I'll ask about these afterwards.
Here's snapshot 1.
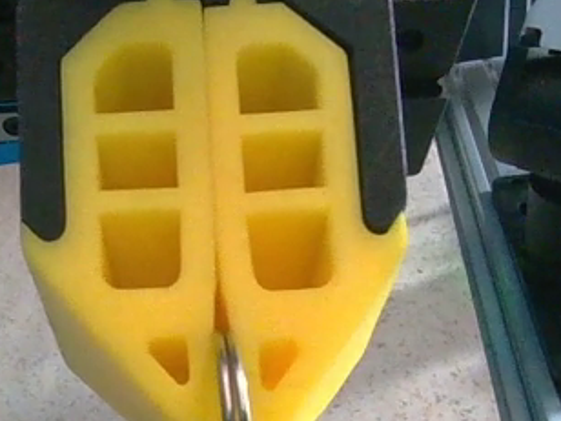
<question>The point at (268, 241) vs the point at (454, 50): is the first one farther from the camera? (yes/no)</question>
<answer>No.</answer>
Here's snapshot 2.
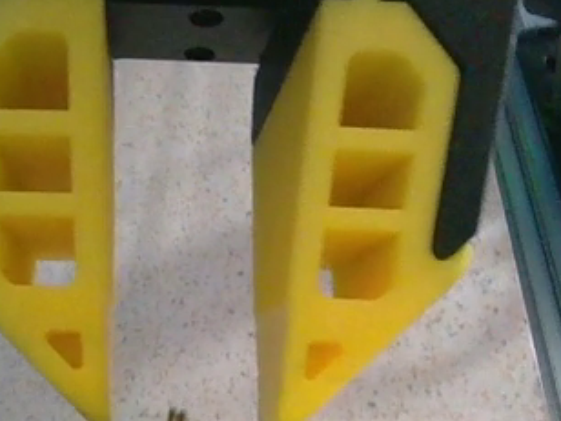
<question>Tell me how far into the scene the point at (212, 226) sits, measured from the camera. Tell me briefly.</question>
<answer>Roughly 467 millimetres from the viewpoint.</answer>
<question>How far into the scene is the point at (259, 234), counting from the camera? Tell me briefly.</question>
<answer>The depth is 129 millimetres.</answer>
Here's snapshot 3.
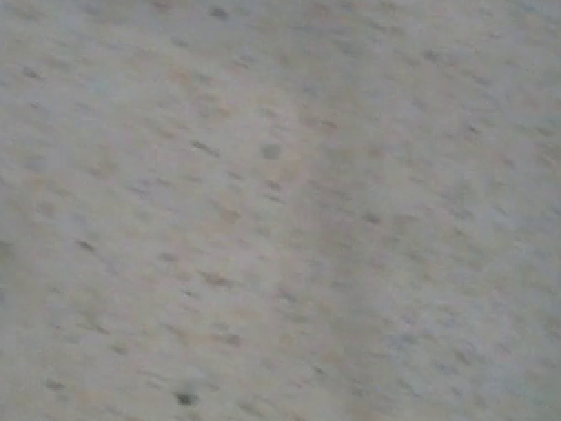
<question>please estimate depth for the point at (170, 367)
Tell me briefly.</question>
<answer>Depth: 193 millimetres.</answer>
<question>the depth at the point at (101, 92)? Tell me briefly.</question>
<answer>172 millimetres or so.</answer>
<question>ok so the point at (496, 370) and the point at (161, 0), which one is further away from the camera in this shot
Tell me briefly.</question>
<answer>The point at (496, 370) is the farther one.</answer>
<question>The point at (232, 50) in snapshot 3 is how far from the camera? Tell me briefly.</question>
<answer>Roughly 191 millimetres.</answer>
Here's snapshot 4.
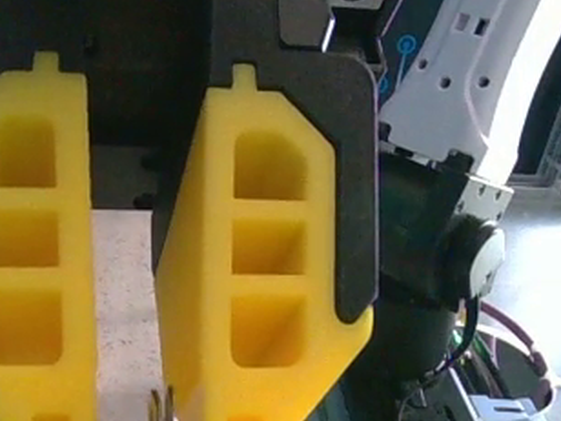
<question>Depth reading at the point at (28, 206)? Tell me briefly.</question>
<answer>That's 91 millimetres.</answer>
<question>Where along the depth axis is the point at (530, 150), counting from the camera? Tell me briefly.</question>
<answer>Maybe 768 millimetres.</answer>
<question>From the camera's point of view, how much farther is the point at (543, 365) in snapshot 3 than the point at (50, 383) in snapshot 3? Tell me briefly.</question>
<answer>The gap is 113 millimetres.</answer>
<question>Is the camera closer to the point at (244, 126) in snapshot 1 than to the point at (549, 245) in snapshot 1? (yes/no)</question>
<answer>Yes.</answer>
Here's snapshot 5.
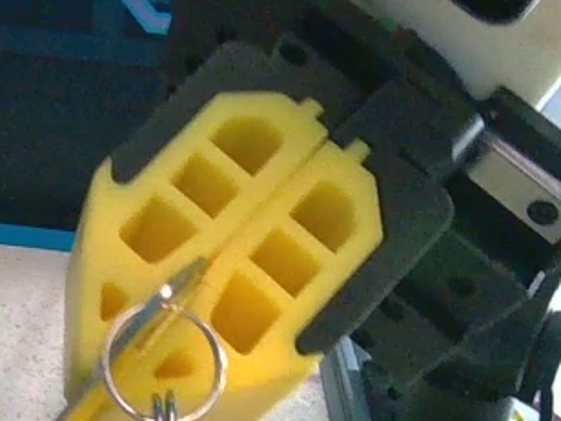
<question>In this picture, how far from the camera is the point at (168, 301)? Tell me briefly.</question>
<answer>That's 114 millimetres.</answer>
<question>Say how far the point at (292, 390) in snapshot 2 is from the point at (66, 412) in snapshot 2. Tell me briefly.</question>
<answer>~316 millimetres</answer>
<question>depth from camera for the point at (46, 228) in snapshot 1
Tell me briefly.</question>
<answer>87 millimetres or so.</answer>
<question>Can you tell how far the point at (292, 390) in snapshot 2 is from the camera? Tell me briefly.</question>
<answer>Approximately 103 millimetres.</answer>
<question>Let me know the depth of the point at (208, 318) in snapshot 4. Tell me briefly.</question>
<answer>About 97 millimetres.</answer>
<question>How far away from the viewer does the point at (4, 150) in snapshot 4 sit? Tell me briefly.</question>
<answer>96 millimetres from the camera.</answer>
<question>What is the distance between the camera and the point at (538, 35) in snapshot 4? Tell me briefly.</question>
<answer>Close to 377 millimetres.</answer>
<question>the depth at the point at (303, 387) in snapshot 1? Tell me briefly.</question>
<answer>It's roughly 88 millimetres from the lens.</answer>
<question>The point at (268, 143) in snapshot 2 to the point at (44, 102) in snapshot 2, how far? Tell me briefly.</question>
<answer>42 millimetres or so.</answer>
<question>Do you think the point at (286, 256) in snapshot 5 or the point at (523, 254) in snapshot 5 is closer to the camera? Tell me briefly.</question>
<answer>The closer one is the point at (286, 256) in snapshot 5.</answer>
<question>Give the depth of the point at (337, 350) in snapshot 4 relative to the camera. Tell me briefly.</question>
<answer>Maybe 102 millimetres.</answer>
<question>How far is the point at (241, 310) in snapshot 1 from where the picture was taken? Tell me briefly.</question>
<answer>Roughly 88 millimetres.</answer>
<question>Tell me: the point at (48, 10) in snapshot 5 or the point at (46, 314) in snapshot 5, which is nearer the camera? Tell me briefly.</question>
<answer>Should be the point at (46, 314) in snapshot 5.</answer>
